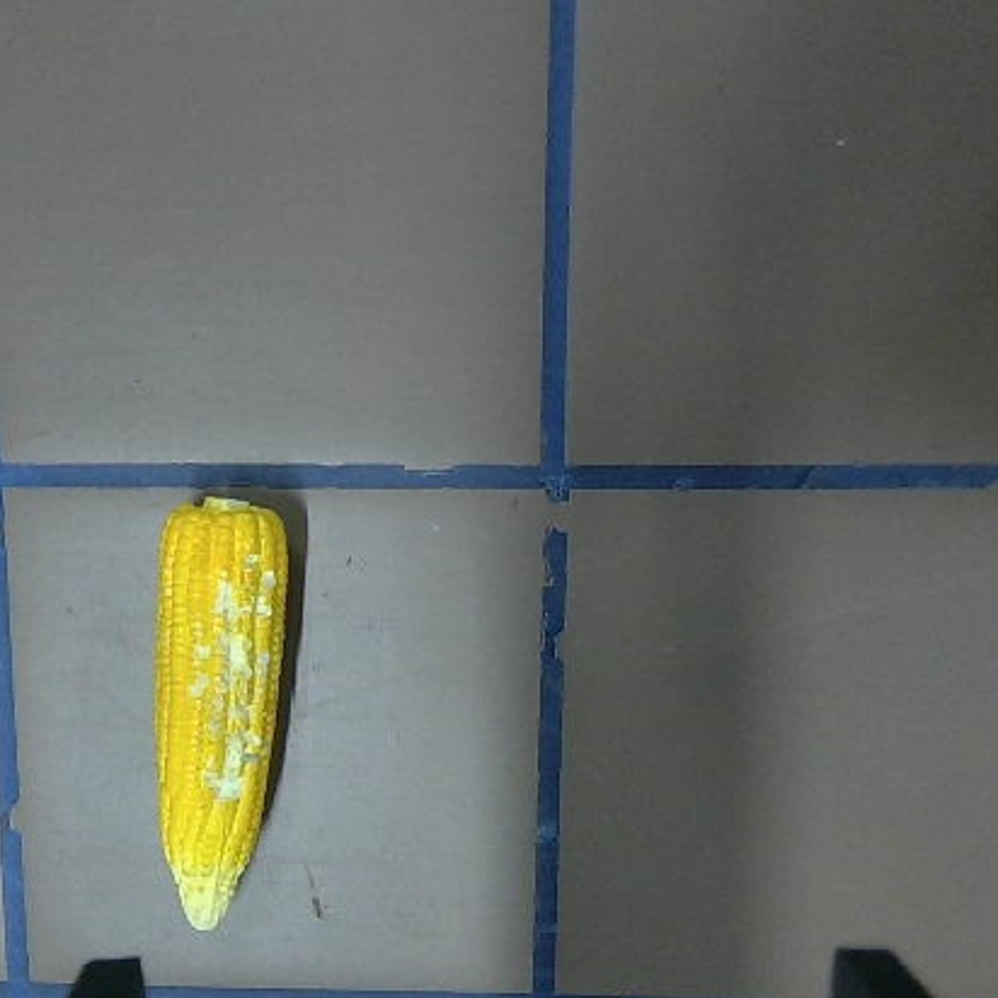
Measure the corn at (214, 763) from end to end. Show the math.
Real size ≈ 18.8 cm
Edge pixels: (208, 929), (226, 500)
Size in the image = √((226 − 208)² + (929 − 500)²) = 429 px
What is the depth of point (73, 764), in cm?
49.9
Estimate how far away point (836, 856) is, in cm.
49.0
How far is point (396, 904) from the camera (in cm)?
50.4
